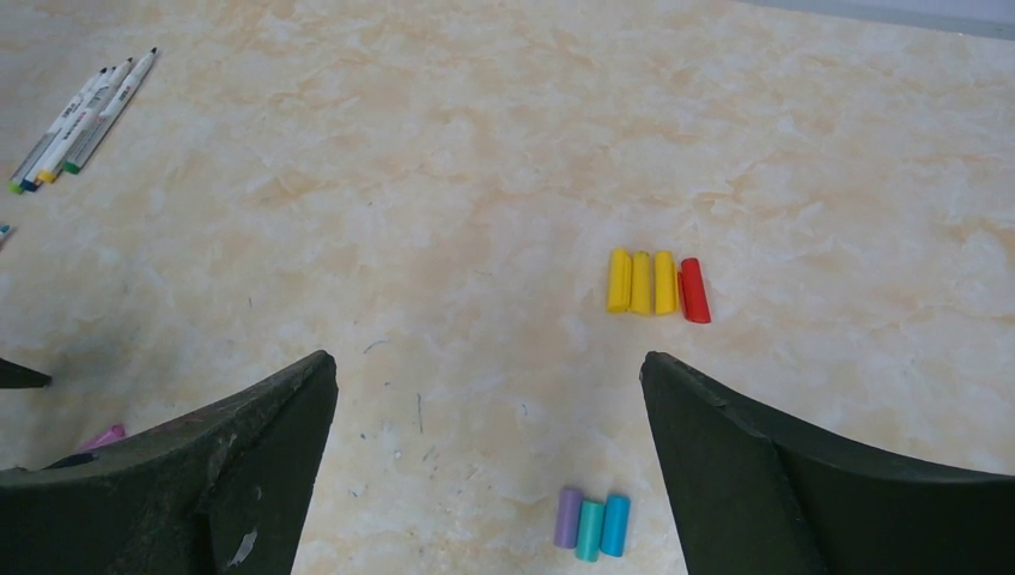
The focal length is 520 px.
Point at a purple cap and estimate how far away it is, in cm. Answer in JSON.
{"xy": [569, 509], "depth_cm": 28.9}
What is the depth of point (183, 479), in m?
0.075
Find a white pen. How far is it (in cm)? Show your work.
Location: (90, 140)
Opposite edges: (68, 170), (156, 53)
Size in pixels = √((156 − 68)² + (170 − 53)²) = 146 px
True size ≈ 12.9 cm
Depth = focal length × true size / size in pixels = 520 × 12.9 / 146 = 45.9 cm
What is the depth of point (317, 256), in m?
0.373
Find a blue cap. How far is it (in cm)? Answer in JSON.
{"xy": [618, 503], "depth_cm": 28.3}
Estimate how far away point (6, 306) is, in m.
0.397
